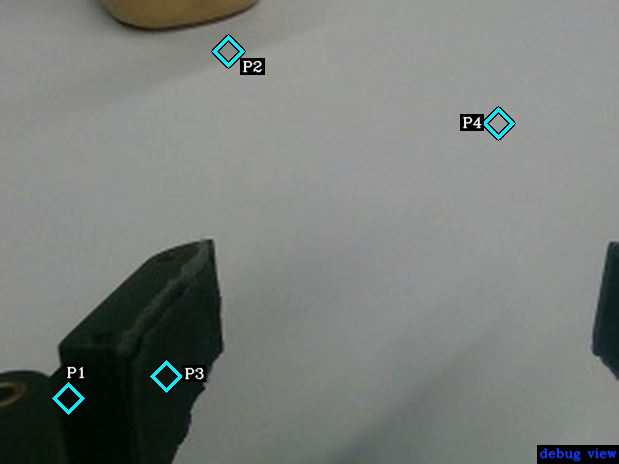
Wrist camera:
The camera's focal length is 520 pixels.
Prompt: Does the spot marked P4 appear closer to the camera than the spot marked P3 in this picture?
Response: No

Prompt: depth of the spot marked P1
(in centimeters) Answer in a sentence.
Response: It's about 6.8 cm away.

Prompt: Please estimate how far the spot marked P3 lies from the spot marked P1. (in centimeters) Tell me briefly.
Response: Around 1.2 cm, point to point.

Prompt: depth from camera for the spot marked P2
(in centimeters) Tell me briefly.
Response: 24.7 cm or so.

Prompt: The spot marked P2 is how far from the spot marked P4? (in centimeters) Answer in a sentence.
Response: It comes to 12.9 cm.

